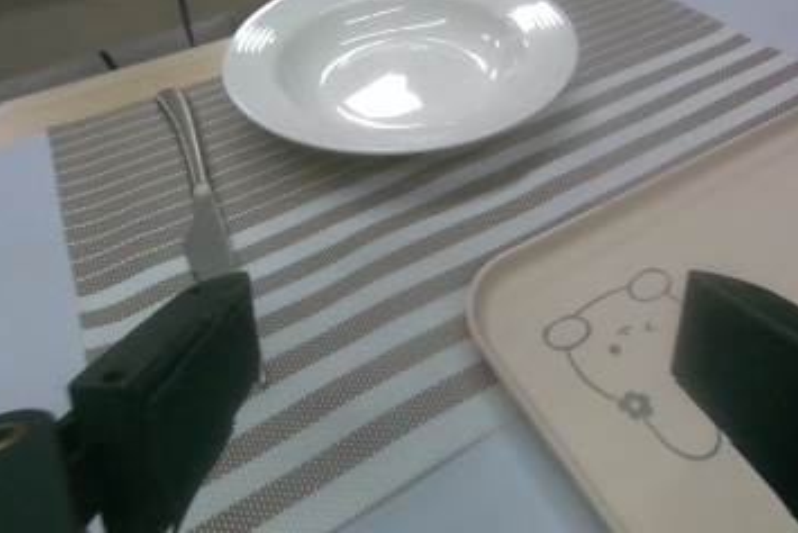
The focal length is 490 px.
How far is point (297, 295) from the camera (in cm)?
22.4
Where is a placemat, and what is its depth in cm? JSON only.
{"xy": [367, 235], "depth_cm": 24.3}
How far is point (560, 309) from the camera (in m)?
0.211
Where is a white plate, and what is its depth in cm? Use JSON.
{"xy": [381, 73], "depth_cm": 31.6}
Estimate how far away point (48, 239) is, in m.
0.252
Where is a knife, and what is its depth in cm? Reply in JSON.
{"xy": [207, 248], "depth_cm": 24.0}
